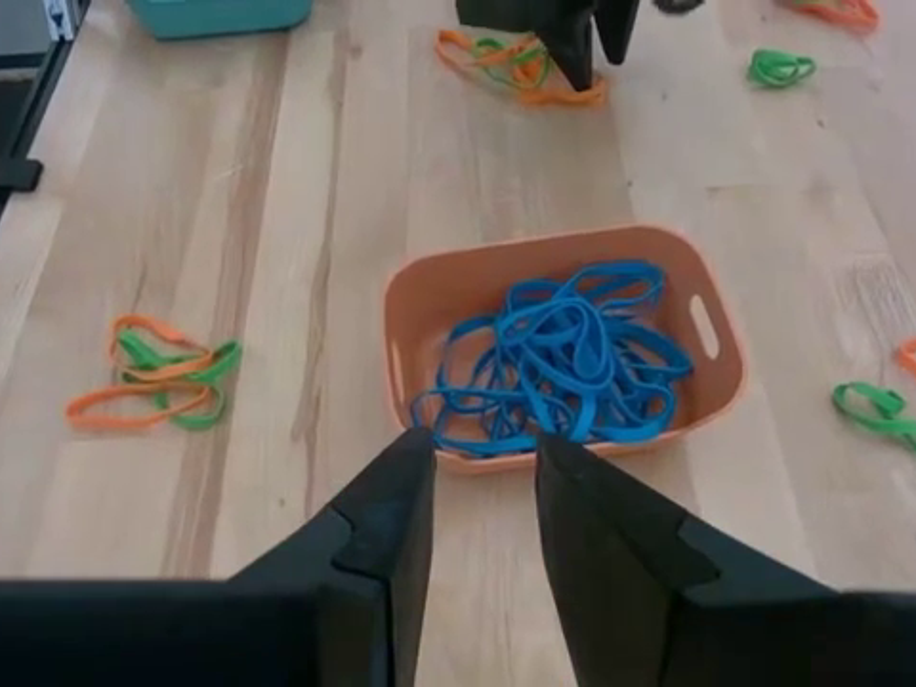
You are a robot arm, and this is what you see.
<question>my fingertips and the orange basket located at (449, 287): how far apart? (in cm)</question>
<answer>About 21.6 centimeters from the orange basket.</answer>
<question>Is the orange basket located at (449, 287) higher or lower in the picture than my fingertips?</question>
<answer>In the picture, the orange basket located at (449, 287) appears higher than the fingertips.</answer>
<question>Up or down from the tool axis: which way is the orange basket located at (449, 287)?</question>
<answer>It's down in the gripper's frame.</answer>
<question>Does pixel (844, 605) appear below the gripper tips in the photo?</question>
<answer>Yes.</answer>
